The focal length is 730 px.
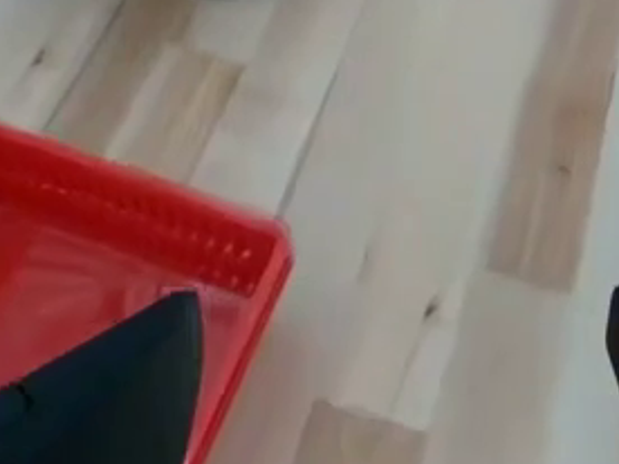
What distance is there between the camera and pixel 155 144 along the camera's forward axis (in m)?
0.348

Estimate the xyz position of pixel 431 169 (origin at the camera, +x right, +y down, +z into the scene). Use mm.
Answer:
(57, -29, 336)

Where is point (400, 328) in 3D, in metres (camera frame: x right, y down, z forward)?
(0.038, 0.040, 0.304)

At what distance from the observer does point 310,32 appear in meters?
0.374

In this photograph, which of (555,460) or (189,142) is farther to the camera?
(189,142)

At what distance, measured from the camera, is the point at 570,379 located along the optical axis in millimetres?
291

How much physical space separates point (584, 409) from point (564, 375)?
15 millimetres

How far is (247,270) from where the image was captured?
280 millimetres

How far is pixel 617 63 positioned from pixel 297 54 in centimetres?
16.3

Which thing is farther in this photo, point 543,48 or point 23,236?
point 543,48

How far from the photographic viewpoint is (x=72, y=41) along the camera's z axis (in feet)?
1.238

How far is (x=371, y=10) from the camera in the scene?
37.9 cm

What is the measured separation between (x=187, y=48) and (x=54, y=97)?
0.229 feet

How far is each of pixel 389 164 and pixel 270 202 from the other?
5.8cm

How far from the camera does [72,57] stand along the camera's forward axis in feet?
1.223

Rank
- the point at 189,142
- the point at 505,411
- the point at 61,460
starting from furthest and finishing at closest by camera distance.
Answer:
the point at 189,142, the point at 505,411, the point at 61,460

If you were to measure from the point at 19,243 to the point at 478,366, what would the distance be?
202 mm

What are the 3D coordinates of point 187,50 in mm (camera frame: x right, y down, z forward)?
(-62, -93, 371)

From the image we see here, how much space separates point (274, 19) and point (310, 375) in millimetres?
189

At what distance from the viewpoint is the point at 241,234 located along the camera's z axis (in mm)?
259

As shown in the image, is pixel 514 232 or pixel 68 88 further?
pixel 68 88

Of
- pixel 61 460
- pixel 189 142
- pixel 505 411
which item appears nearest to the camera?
pixel 61 460

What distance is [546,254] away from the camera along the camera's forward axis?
315 millimetres
